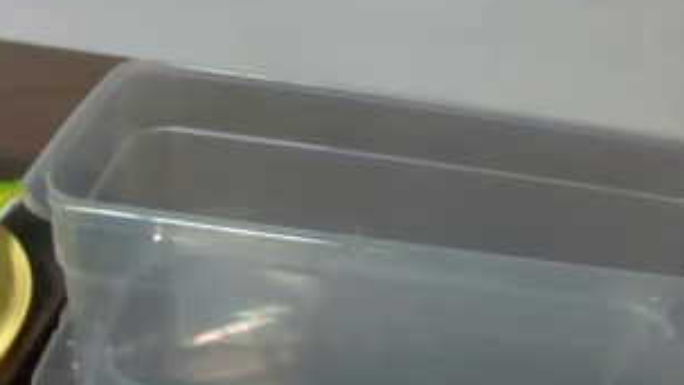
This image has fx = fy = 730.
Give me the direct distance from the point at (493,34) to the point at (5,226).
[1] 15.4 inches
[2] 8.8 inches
[1]
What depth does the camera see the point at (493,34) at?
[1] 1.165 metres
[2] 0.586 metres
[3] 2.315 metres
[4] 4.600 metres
[2]
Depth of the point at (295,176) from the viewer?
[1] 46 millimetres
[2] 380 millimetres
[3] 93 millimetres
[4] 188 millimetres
[2]
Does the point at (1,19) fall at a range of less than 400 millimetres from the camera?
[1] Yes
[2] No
[2]
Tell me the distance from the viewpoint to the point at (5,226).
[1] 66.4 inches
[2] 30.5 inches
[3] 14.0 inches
[3]
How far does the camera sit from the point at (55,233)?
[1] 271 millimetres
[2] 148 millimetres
[1]
